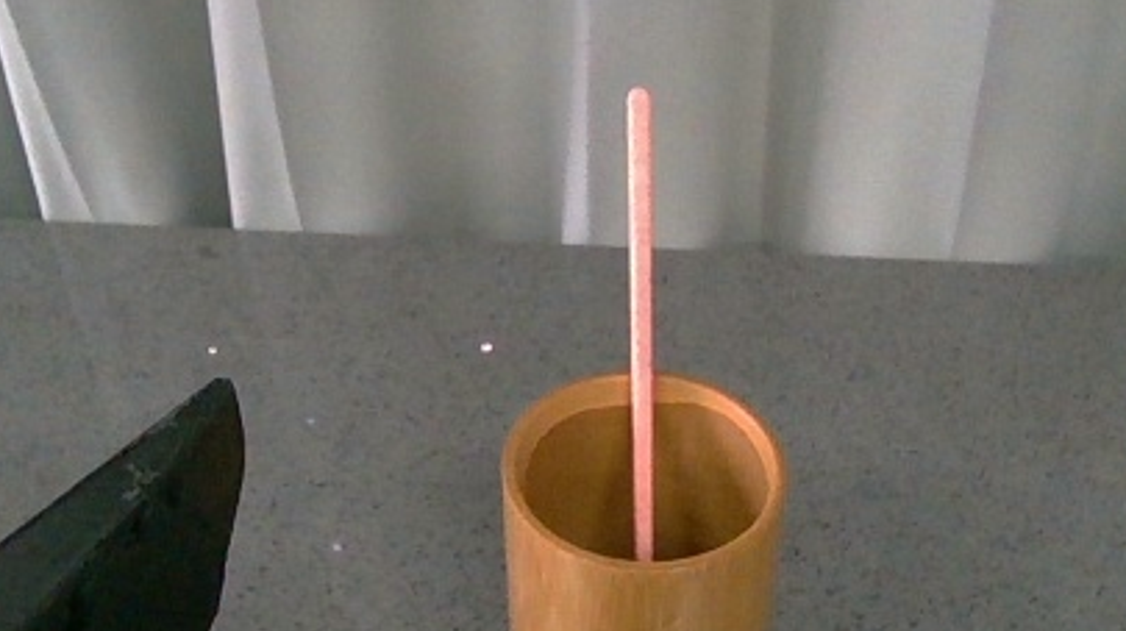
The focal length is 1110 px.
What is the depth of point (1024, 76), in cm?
57.2
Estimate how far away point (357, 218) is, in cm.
66.4
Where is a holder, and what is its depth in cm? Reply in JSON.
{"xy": [640, 624], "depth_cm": 29.4}
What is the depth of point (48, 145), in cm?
64.8
